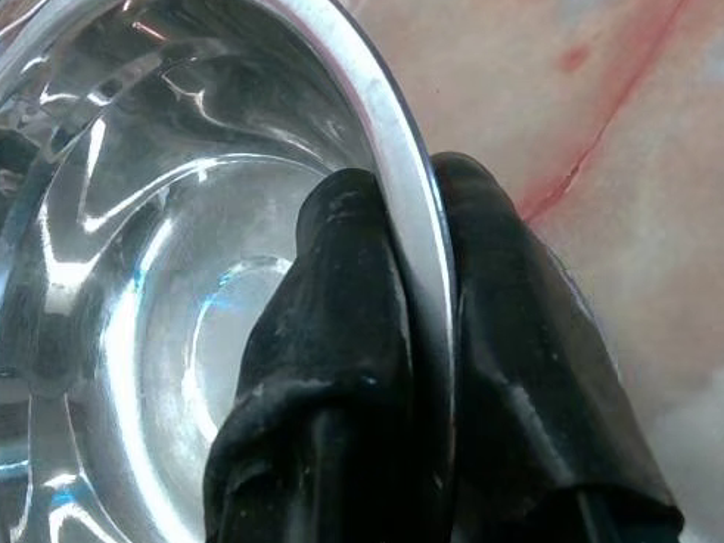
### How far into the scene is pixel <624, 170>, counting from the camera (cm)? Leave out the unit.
15.8

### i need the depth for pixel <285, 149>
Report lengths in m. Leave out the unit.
0.133

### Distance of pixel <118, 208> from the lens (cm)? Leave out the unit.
15.3

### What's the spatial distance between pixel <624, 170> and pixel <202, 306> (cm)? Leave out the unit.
11.7

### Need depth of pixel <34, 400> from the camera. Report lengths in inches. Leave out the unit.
6.1

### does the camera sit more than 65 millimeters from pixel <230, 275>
yep

